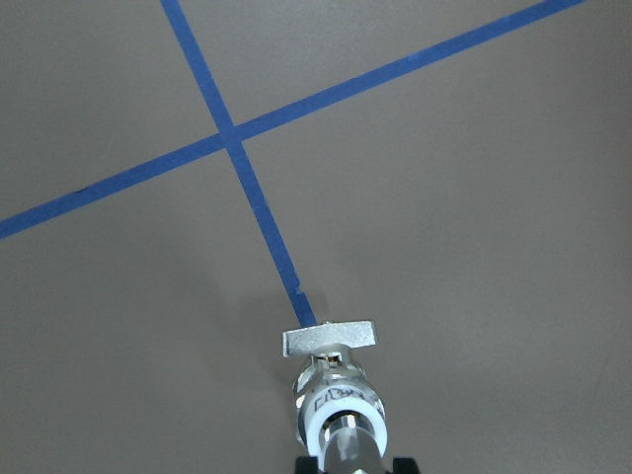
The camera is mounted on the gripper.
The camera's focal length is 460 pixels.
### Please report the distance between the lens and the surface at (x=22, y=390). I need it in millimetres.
Maybe 269 millimetres.

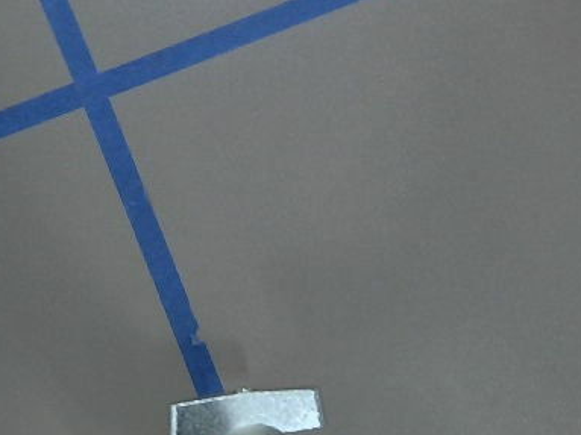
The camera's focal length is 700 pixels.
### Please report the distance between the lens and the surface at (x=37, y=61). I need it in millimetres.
Maybe 261 millimetres.

